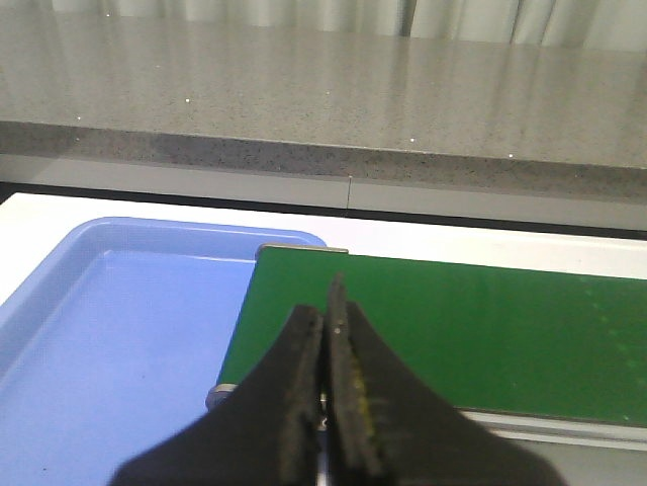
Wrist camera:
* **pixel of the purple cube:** Not in this picture
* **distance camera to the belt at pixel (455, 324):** 365 millimeters
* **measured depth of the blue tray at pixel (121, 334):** 428 millimeters
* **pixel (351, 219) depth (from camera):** 613 millimeters
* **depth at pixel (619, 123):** 662 millimeters
